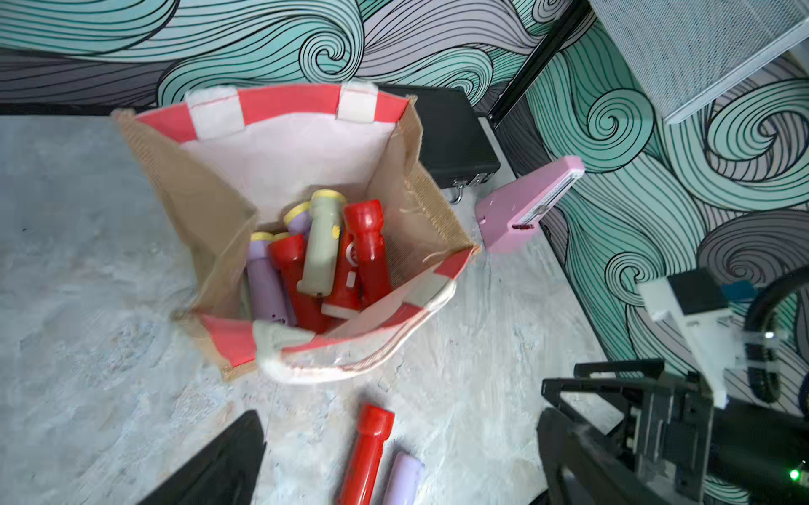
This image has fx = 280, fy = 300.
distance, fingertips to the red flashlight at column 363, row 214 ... 25 centimeters
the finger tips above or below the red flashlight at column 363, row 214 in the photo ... below
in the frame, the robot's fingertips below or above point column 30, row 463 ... above
